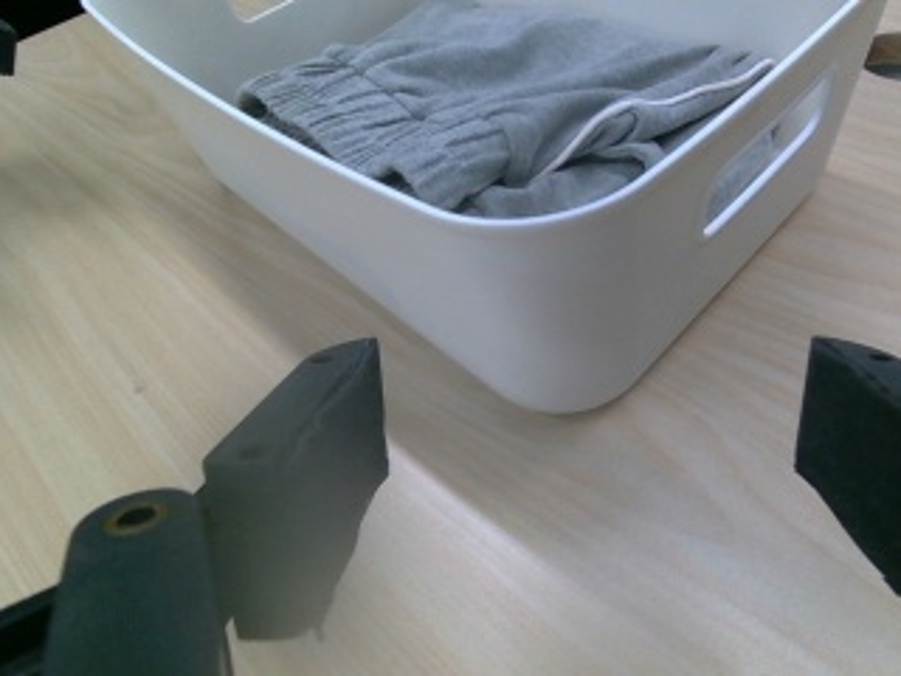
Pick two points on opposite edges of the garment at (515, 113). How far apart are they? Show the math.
Real span ≈ 17.5 cm
Endpoints: (253, 81), (672, 133)
Span in the image = √((672 − 253)² + (133 − 81)²) = 422 px
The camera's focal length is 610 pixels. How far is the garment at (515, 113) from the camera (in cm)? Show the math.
Depth = focal length × real span ÷ span in the image = 610 × 17.5 ÷ 422 = 25.3 cm
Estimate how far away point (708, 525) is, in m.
0.179
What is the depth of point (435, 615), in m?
0.173
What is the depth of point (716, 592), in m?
0.168
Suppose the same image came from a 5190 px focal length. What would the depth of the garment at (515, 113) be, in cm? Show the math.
Depth = focal length × real span ÷ span in the image = 5190 × 17.5 ÷ 422 = 215.2 cm
